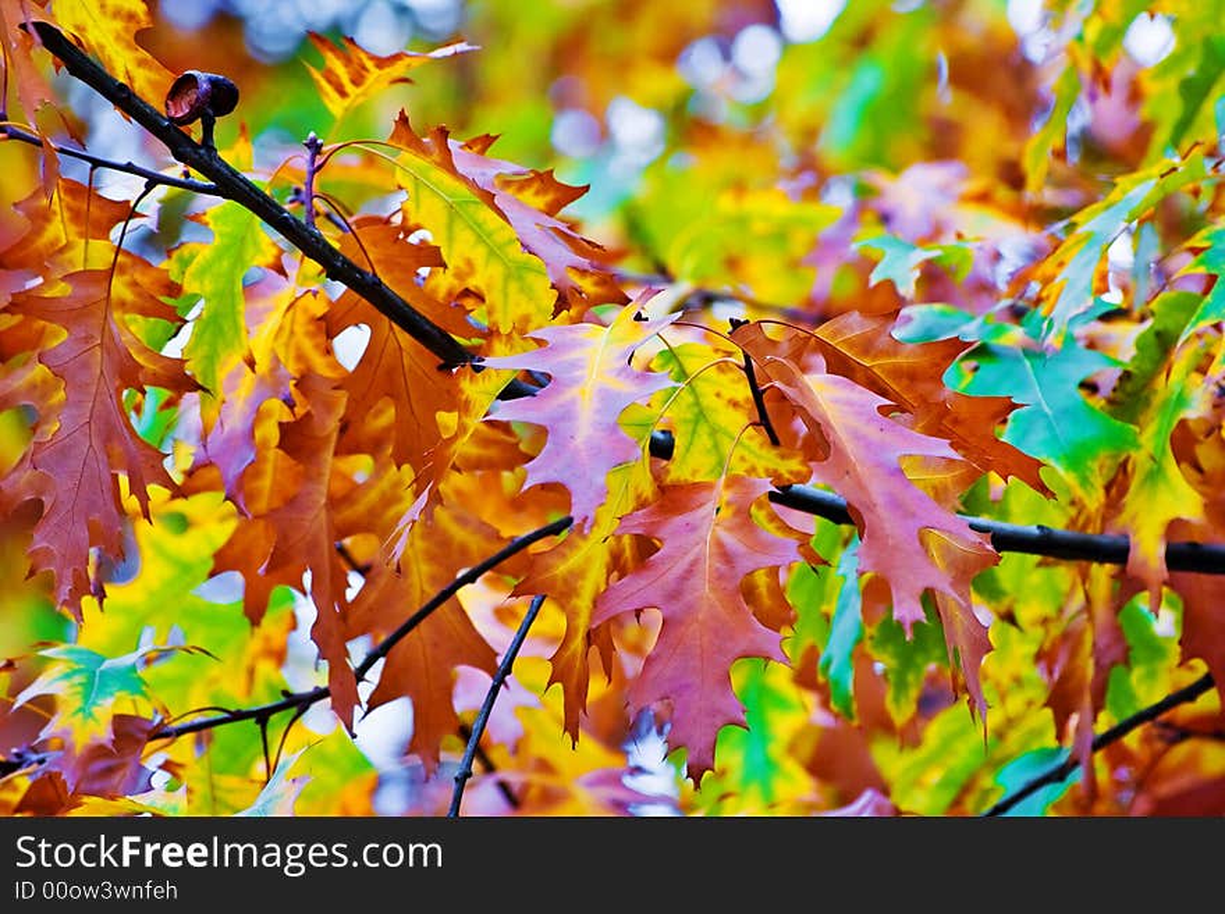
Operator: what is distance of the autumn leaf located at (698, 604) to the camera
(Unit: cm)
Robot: 75
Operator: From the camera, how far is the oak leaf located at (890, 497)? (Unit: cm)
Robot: 74
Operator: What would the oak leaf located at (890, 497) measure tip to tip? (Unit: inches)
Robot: 7
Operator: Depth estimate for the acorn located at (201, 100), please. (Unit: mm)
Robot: 771
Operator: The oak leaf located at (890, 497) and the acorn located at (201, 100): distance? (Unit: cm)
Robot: 31
